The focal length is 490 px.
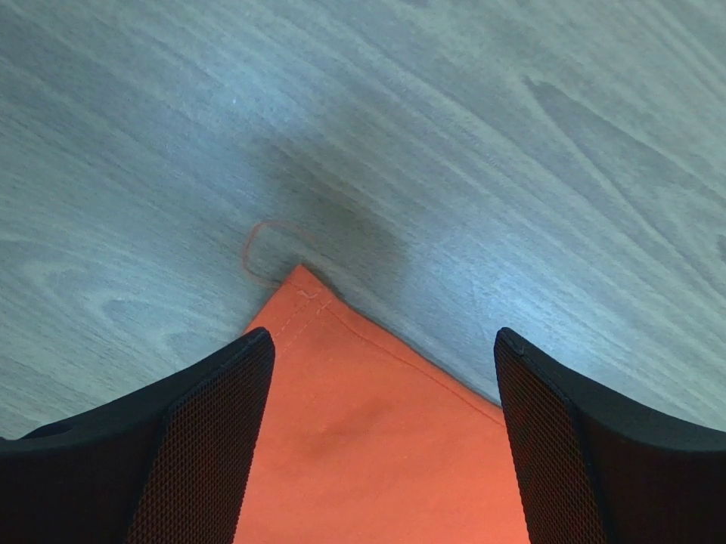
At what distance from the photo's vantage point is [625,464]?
0.196 ft

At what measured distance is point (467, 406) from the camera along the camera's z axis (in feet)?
0.74

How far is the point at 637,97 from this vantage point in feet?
0.66

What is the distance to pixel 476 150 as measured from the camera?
0.20 metres

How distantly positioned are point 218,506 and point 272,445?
0.380 ft

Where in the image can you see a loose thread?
(244, 256)

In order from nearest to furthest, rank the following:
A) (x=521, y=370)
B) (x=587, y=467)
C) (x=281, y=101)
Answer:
(x=587, y=467) < (x=521, y=370) < (x=281, y=101)

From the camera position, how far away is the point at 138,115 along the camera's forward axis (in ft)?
0.60

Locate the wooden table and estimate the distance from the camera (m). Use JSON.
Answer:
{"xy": [597, 170], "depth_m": 0.206}

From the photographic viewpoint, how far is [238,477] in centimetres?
12.0

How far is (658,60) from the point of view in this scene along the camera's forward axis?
19.8cm

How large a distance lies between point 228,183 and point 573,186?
5.65 inches

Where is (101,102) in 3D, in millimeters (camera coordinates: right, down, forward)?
(-93, -60, 182)

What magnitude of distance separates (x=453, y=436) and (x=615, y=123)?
0.16 metres

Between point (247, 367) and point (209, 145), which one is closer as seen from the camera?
point (247, 367)

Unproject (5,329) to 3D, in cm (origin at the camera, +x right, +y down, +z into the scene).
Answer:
(-13.6, 2.2, 19.7)

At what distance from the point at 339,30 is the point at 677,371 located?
0.22 metres

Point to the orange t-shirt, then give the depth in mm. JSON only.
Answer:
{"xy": [370, 453], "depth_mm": 226}

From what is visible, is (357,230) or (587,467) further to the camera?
(357,230)

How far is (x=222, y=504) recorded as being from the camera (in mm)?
109
